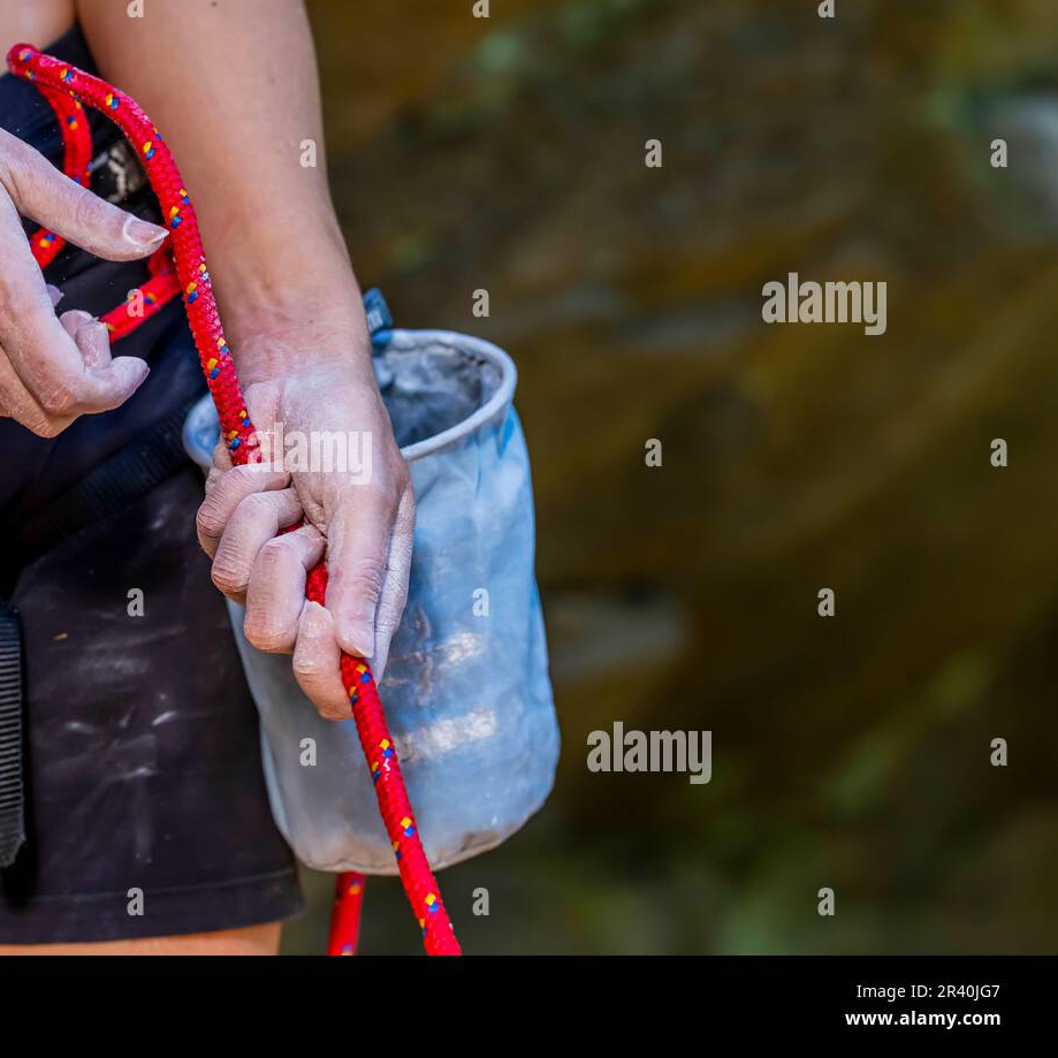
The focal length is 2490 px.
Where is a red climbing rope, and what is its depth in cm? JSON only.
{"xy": [249, 449], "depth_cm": 90.3}
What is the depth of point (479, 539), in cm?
94.2
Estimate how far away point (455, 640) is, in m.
0.941
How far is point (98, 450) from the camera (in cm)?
100.8
